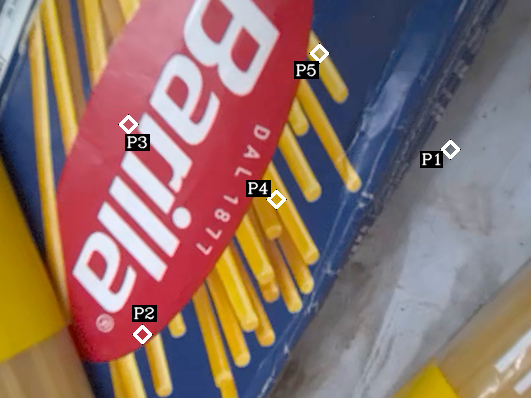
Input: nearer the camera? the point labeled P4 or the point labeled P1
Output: The point labeled P4.
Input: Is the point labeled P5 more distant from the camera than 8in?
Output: No.
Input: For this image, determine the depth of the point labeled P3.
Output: About 3.8in.
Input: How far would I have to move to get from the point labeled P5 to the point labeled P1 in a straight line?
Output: About 2.0in.
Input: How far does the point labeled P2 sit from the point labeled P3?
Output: About 1.5in.
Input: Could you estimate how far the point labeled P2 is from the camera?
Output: About 4.1in.
